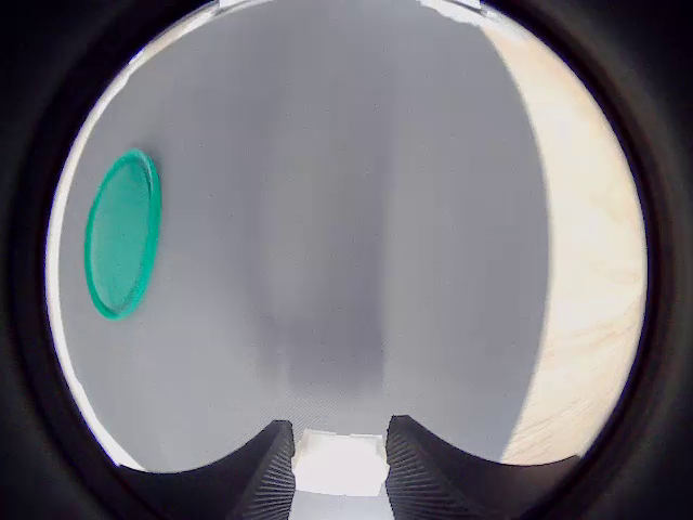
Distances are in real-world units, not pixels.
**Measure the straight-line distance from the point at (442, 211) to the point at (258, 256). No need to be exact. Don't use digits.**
Six centimetres

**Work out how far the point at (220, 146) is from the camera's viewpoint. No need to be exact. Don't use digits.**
Ten centimetres

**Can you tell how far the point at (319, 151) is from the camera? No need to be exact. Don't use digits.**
Ten centimetres

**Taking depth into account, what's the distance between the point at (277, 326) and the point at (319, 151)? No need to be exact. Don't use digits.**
Six centimetres

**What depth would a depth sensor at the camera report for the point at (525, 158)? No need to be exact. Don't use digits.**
Ten centimetres

